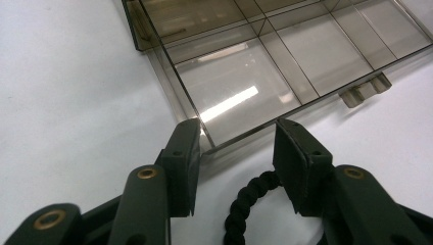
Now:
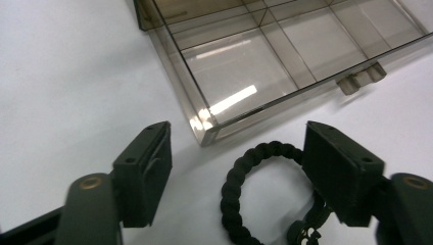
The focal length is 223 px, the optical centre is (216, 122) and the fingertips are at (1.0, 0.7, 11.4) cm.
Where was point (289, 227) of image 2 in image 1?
out of view
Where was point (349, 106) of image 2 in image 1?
[353, 118]
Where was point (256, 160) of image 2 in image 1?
[261, 192]
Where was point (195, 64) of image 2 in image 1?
[191, 78]
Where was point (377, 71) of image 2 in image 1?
[382, 82]
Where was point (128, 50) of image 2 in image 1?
[125, 73]
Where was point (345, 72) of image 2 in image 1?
[348, 86]
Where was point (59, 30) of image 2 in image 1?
[53, 53]
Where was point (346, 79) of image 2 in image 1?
[349, 91]
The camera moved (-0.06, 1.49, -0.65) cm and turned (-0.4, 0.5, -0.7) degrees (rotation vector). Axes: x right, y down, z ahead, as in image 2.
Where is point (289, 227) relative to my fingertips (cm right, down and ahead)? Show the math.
Match in image 1: out of view, so can't triangulate
Depth ~ 12.1 cm
Right of the camera = (x - centre x) * depth / focal length = (289 - 216) * 12.1 / 223 = 4.0 cm
Down from the camera = (y - centre y) * depth / focal length = (227 - 122) * 12.1 / 223 = 5.7 cm
From the fingertips = (right, down, depth) - fingertips = (4.0, 5.7, 12.1) - (1.0, 0.7, 11.4) = (3.0, 5.0, 0.7) cm
Between the fingers? no
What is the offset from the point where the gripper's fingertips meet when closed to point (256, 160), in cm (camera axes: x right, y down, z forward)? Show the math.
Match in image 1: (261, 192)
Lens distortion: small
Without the rotation = (261, 192) rotated by (0.4, -0.5, 0.7) degrees = (258, 191)
Parallax in y = 191 - 160 = 31 px
Pixels from centre = 191 - 122 = 69 px
Depth = (focal length * move down - pixels from centre * move ahead) / parallax = (223 * 1.49 - 69 * (-0.65)) / 31 = (332.27 - (-44.85)) / 31 = 377.12 / 31 = 12.2 cm
Right of the camera = (x - centre x) * depth / focal length = (256 - 216) * 12.2 / 223 = 2.2 cm
Down from the camera = (y - centre y) * depth / focal length = (160 - 122) * 12.2 / 223 = 2.1 cm
From the fingertips = (right, down, depth) - fingertips = (2.2, 2.1, 12.2) - (1.0, 0.7, 11.4) = (1.2, 1.4, 0.8) cm
Between the fingers? maybe
